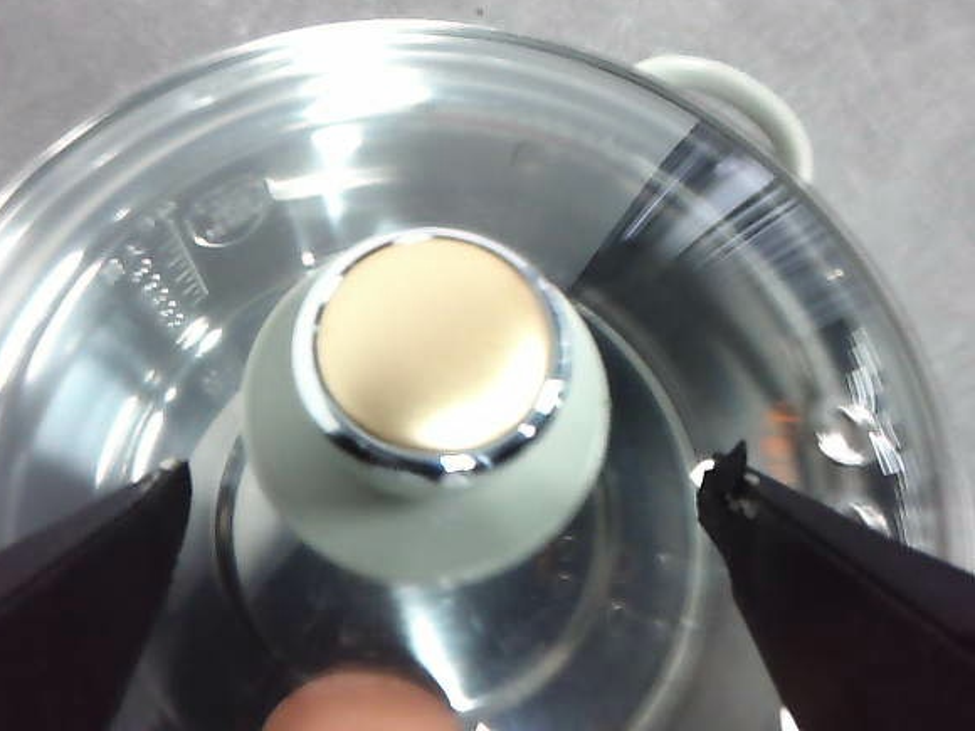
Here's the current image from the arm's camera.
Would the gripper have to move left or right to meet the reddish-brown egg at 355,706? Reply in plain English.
Compared with the jaws, the reddish-brown egg at 355,706 is off to the left.

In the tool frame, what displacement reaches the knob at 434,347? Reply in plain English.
The fingertips will meet the knob at 434,347 after a gripper-frame move of 0.2 cm to the left, 2.2 cm up and 0.8 cm forward.

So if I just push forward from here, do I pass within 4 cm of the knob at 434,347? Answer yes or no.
Yes

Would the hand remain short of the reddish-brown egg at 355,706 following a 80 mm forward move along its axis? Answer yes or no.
No

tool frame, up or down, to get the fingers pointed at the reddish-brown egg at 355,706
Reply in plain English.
In gripper coordinates, the vertical direction toward the reddish-brown egg at 355,706 is down.

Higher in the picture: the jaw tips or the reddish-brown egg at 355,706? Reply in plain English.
In the picture, the jaw tips appear higher than the reddish-brown egg at 355,706.

